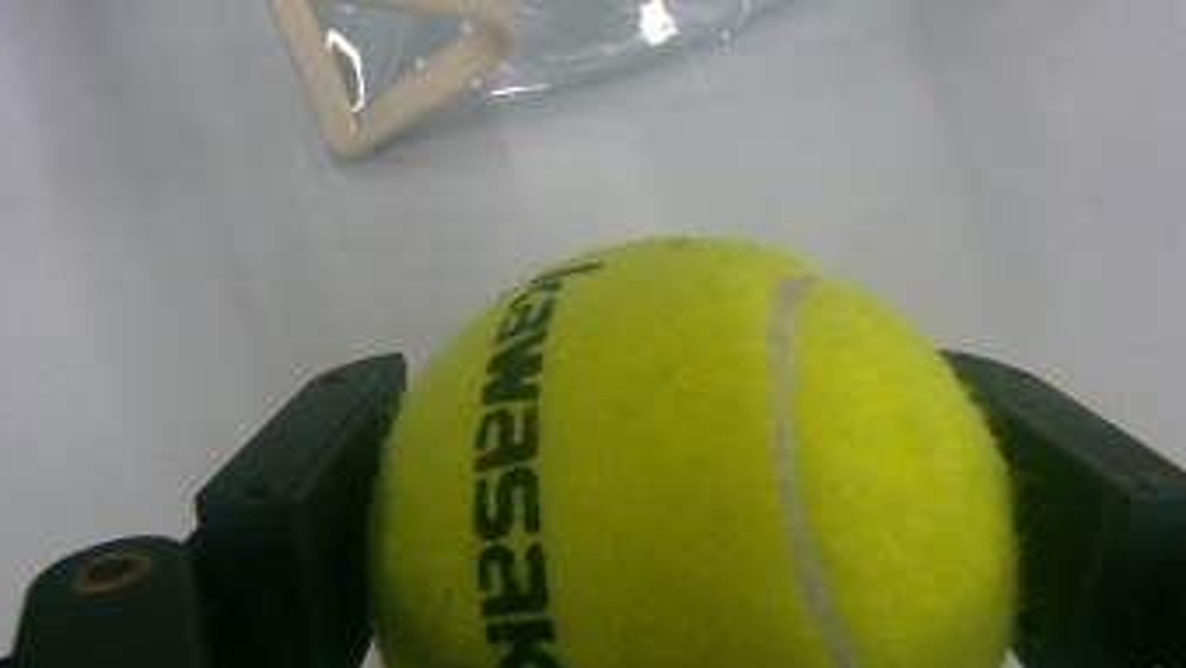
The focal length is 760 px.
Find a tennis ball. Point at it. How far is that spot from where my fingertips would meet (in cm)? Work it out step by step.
Where the fingertips would meet: at (671, 463), depth ≈ 11.2 cm
Tennis ball: at (690, 575), depth ≈ 6.2 cm
Forward = object depth - fingertip depth = 6.2 - 11.2 = -5.0 cm
Right of the fingertips ≈ -0.2 cm
Down from the fingertips ≈ 0.6 cm
Distance = sqrt(forward^2 + right^2 + down^2) = sqrt((-5.0)^2 + (-0.2)^2 + 0.6^2) = 5.0 cm
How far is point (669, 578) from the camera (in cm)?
6.2
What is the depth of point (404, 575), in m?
0.072
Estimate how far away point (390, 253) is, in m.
0.224
